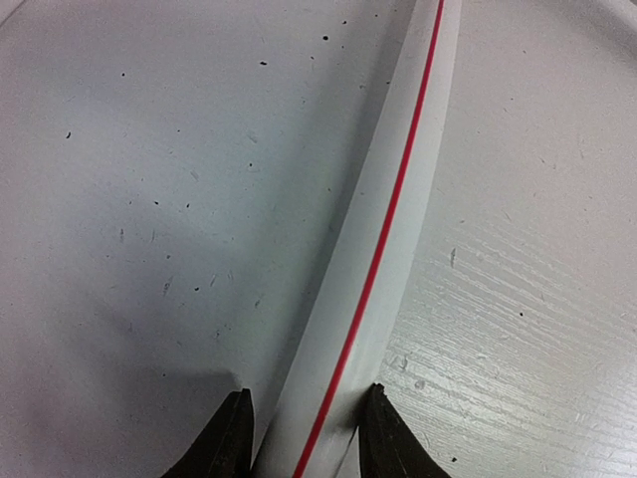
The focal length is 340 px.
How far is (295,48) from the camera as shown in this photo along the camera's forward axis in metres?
0.152

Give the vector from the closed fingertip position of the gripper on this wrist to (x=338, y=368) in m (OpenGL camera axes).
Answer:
(0.009, 0.007, -0.012)

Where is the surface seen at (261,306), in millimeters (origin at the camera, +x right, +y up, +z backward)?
(-17, -25, -114)

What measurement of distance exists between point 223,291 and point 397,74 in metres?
0.124

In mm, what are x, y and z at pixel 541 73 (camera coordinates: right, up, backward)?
(136, 93, -151)

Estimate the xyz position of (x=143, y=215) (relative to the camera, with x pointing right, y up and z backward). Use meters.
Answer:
(-0.067, 0.007, -0.125)

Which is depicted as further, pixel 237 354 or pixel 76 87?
pixel 76 87

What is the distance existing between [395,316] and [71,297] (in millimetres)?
129

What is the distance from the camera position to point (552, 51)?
0.520ft

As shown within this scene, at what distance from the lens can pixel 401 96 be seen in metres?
0.142

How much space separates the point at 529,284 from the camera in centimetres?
11.5

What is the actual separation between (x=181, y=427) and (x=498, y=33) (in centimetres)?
25.6

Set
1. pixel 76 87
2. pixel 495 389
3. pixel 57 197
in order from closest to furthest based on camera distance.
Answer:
pixel 495 389, pixel 57 197, pixel 76 87

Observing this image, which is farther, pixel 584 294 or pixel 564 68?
pixel 564 68

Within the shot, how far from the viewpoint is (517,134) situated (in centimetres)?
13.6

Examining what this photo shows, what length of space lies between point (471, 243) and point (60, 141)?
7.84 inches

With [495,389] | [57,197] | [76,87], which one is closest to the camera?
[495,389]

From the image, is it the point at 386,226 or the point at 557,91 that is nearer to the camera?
the point at 386,226

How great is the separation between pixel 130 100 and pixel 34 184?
6.7cm

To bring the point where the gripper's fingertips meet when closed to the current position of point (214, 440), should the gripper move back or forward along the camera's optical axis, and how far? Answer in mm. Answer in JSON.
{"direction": "back", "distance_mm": 34}

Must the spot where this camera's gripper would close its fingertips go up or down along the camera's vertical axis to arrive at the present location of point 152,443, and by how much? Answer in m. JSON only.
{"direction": "down", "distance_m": 0.025}

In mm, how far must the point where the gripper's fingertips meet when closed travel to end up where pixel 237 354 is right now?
31

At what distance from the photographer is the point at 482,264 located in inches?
4.63

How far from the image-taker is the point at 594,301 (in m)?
0.111

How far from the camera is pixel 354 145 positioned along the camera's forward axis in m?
0.134

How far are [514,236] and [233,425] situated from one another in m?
0.121

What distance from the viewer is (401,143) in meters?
0.134
